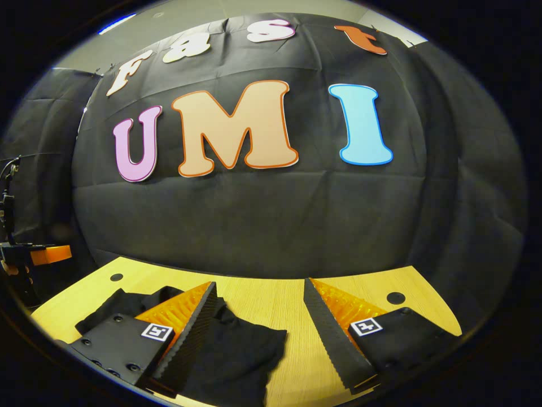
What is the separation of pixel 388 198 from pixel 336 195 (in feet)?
0.558

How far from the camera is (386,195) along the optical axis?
0.483 m

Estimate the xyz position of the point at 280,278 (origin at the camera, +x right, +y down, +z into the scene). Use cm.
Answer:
(3.5, 26.6, 54.5)

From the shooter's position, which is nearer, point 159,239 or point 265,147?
point 265,147

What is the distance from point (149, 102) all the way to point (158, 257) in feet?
2.236

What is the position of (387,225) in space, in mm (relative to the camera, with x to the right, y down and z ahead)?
(363, 67, 494)

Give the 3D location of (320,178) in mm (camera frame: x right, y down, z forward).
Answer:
(138, -79, 499)

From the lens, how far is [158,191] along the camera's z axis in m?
0.543

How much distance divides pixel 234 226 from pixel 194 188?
180mm

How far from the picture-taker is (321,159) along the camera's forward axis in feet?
1.610

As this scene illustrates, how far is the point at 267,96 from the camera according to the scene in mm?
462

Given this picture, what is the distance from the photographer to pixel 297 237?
526mm

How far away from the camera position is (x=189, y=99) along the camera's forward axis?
0.463 meters

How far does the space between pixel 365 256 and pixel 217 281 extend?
465mm

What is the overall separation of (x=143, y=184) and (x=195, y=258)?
354 millimetres

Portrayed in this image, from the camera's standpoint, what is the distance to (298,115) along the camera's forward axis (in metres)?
0.475

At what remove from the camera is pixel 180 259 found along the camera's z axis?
57.0cm

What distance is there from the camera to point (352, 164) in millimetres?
483

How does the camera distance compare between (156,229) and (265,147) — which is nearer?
(265,147)

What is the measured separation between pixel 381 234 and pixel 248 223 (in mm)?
415

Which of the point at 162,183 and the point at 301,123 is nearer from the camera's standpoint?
the point at 301,123
